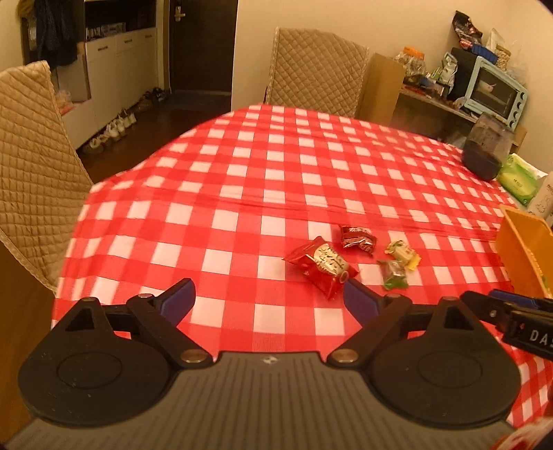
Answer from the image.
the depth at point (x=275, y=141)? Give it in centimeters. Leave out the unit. 44.9
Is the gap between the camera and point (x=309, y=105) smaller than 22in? No.
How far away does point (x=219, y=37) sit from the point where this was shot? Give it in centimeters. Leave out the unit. 225.9
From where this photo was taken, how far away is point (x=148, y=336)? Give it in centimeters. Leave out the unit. 7.0
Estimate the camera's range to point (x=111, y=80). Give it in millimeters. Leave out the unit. 1707
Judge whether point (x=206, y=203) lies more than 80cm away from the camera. No.
